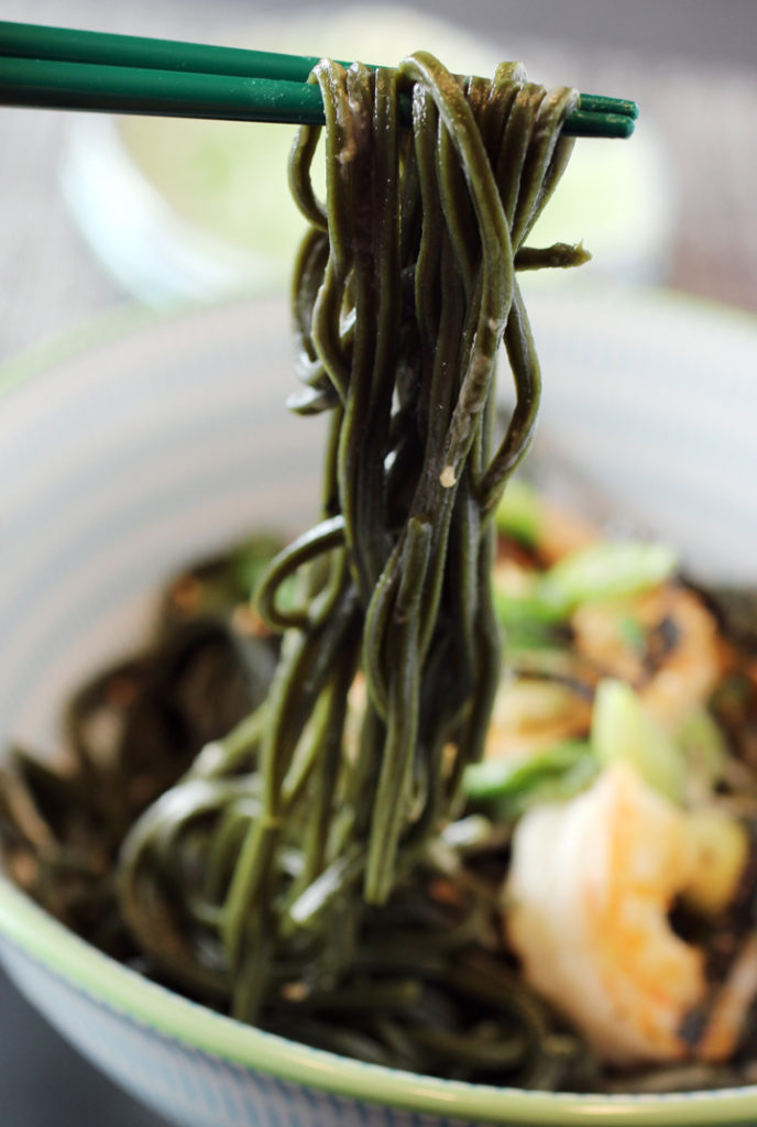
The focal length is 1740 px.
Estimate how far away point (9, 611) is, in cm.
28.0
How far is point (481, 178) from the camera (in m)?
0.192
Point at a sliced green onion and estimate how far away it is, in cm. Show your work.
Location: (634, 740)
Edge pixels: (596, 693), (681, 796)
Apparent size = √((681 − 596)² + (796 − 693)²) = 134 px
Real size ≈ 2.2 cm
Depth = focal length × real size ÷ apparent size = 1740 × 2.2 ÷ 134 = 28.6 cm
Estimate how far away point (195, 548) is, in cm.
32.2
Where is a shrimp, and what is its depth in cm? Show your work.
Location: (609, 917)
Edge pixels: (583, 792), (633, 1063)
Apparent size = √((633 − 583)² + (1063 − 792)²) = 276 px
Real size ≈ 4.1 cm
Depth = focal length × real size ÷ apparent size = 1740 × 4.1 ÷ 276 = 25.8 cm
